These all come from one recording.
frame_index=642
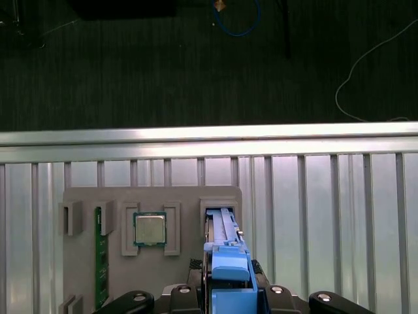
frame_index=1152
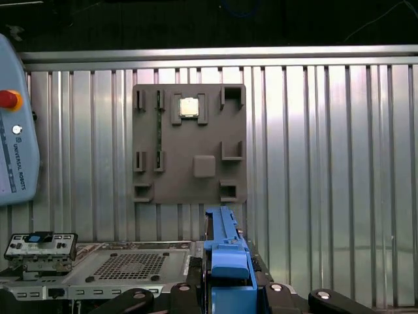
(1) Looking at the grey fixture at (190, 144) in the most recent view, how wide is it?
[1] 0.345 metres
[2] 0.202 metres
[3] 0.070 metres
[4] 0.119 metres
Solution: 2
